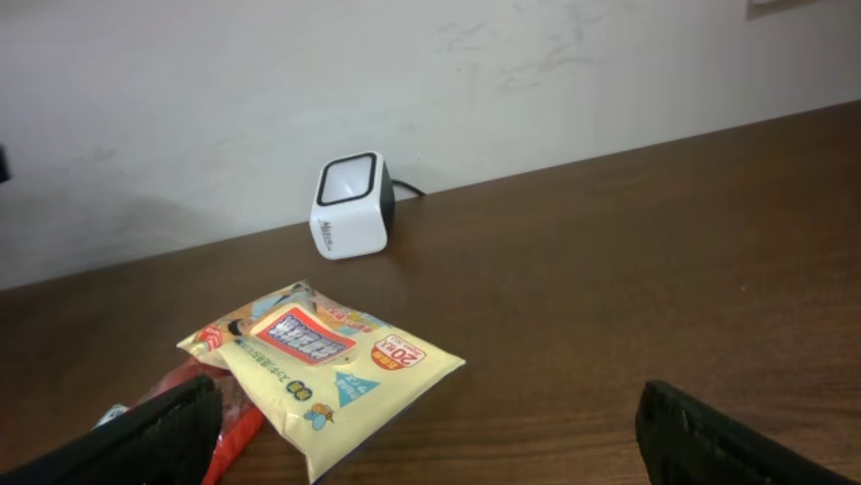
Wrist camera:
[request] What's the distance from the claw tips to the packet at [330, 369]?
[reply] 22.6 cm.
